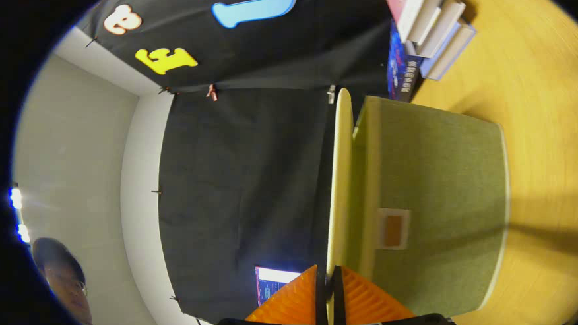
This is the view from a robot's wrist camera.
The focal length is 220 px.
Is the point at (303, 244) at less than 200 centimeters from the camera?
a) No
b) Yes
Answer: b
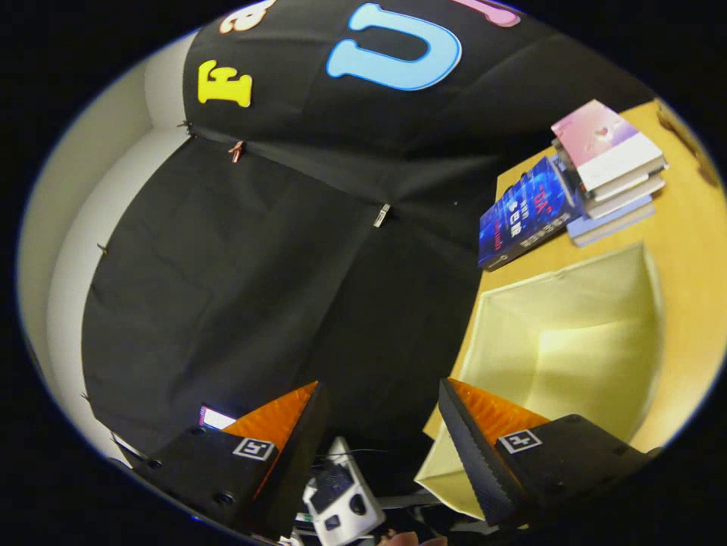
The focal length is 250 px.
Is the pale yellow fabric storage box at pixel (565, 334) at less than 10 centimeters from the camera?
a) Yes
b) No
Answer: b
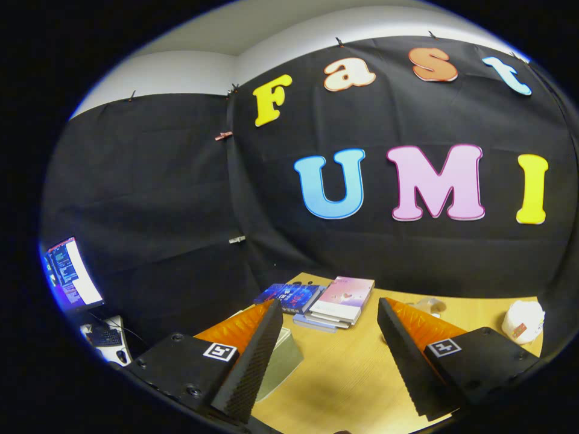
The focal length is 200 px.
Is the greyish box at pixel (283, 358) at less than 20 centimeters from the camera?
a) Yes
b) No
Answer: b
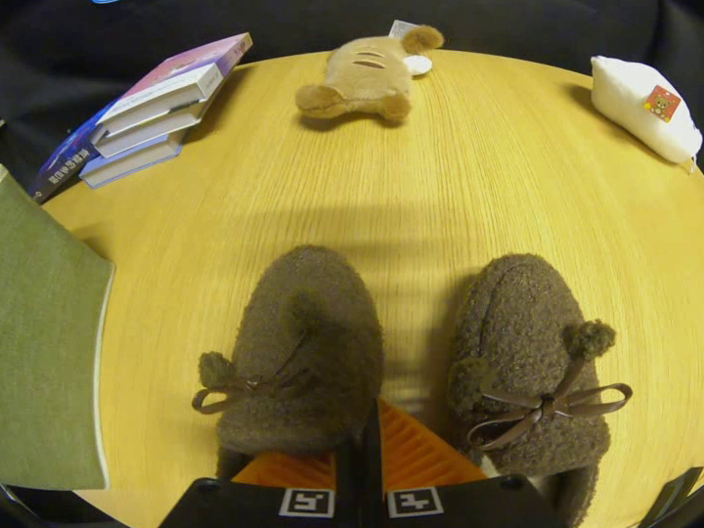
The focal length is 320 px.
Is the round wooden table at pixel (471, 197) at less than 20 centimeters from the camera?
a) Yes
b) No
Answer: b
